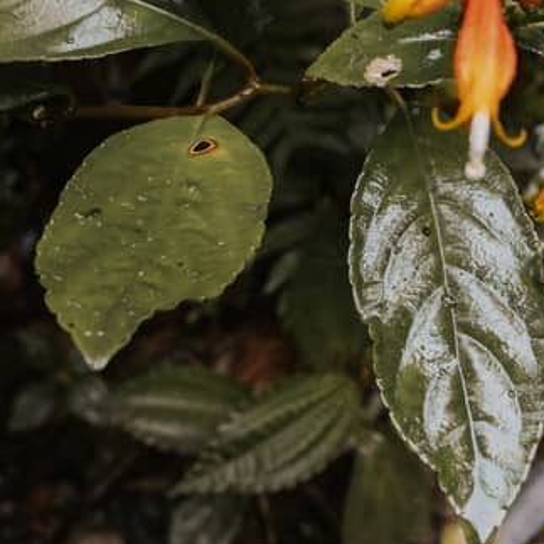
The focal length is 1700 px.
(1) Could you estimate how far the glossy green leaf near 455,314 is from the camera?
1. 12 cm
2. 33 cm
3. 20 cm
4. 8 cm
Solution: 2
